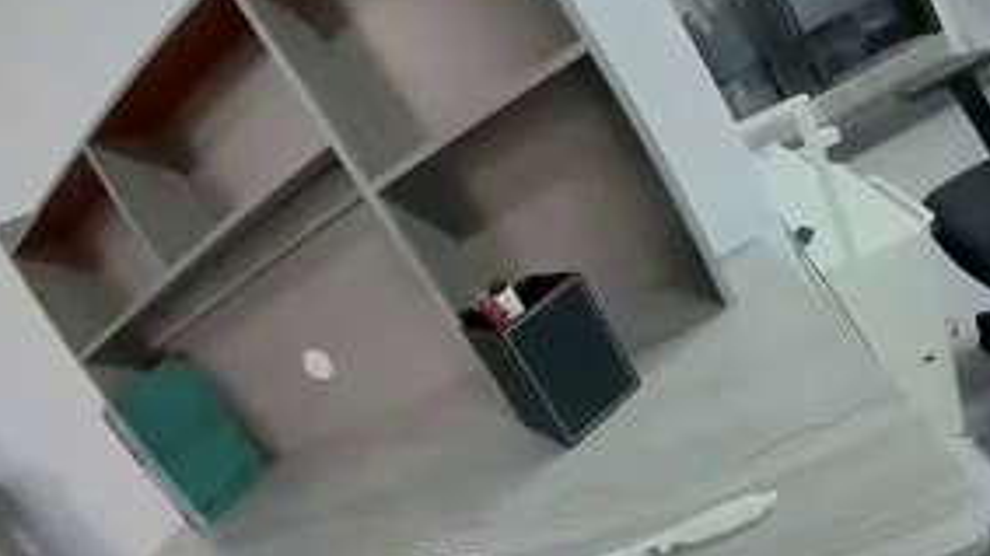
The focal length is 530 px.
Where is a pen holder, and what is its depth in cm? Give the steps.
Location: (554, 361)
Endpoints: (508, 284), (600, 421)
Apparent span = sqrt((600 - 508)^2 + (421 - 284)^2) = 165 px
Actual span: about 13.6 cm
Depth = focal length * actual span / apparent span = 530 * 13.6 / 165 = 43.7 cm
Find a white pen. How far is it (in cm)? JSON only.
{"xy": [683, 536], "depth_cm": 26.9}
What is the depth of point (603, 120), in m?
0.547
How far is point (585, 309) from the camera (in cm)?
41.3
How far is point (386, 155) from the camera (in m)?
0.572
